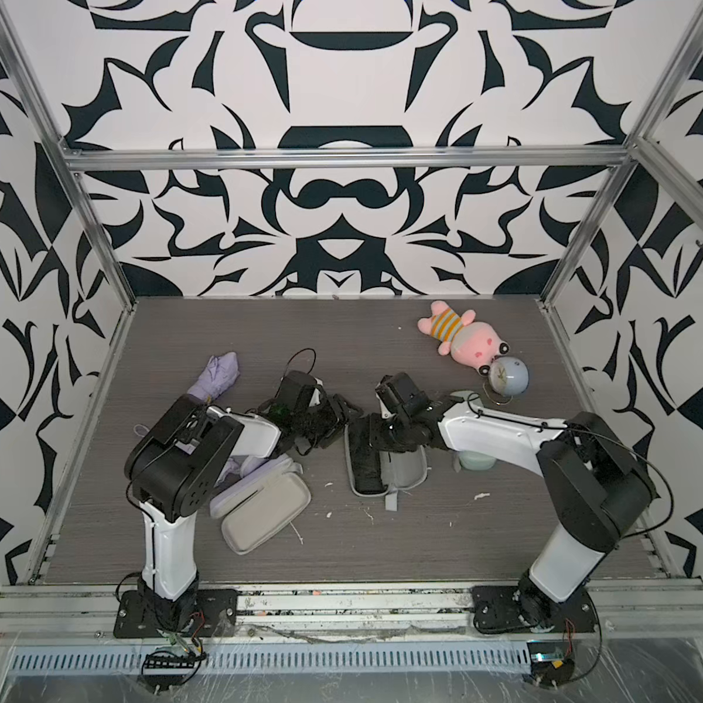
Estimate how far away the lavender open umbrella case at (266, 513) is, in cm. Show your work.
True size ≈ 19.1 cm
Endpoints: (226, 547), (307, 479)
Size in pixels = √((307 − 226)² + (547 − 479)²) = 106 px
Focal length ≈ 440 px
Depth = focal length × true size ÷ size in pixels = 440 × 19.1 ÷ 106 = 79.3 cm
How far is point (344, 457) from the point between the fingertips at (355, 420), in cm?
8.3
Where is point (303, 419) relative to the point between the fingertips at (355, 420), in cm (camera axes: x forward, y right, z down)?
-12.1, -10.7, -2.3
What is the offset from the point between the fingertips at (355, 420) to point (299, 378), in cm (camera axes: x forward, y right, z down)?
-14.9, -11.3, -10.4
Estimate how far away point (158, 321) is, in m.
1.20
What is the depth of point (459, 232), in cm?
112.5
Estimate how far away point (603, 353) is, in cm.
102.1
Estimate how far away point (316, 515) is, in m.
0.86
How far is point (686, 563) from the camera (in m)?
0.81
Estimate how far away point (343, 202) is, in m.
1.05
